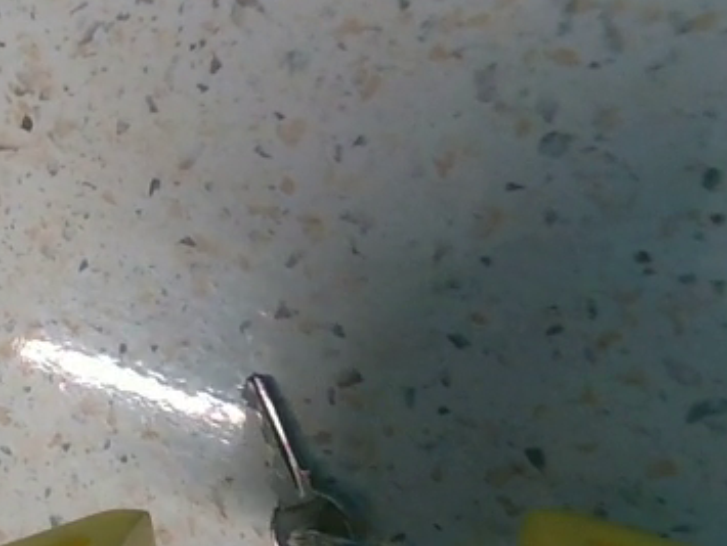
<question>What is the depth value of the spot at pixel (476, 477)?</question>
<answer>Its depth is about 0.108 m.</answer>
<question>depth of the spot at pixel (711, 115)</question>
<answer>That's 0.092 m.</answer>
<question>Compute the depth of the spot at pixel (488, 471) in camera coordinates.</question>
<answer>That's 0.107 m.</answer>
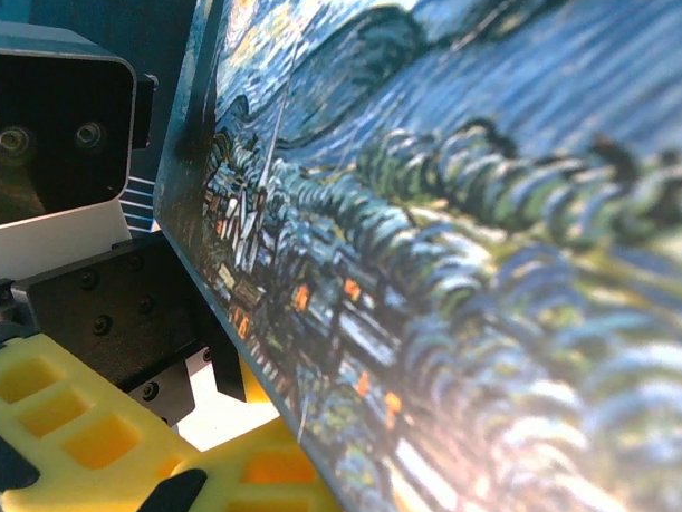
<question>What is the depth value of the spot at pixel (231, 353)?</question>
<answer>Its depth is about 0.159 m.</answer>
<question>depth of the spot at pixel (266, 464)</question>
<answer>That's 0.070 m.</answer>
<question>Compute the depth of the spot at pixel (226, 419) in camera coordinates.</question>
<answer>That's 0.259 m.</answer>
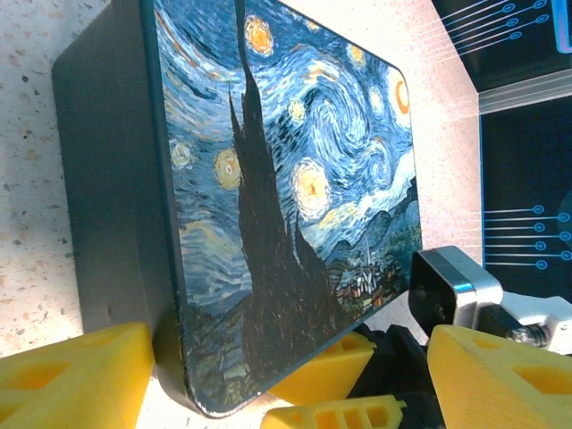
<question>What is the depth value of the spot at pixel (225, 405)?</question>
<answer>Its depth is about 0.093 m.</answer>
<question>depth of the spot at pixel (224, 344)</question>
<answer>That's 0.095 m.</answer>
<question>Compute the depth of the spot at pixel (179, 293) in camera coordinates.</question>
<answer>That's 0.086 m.</answer>
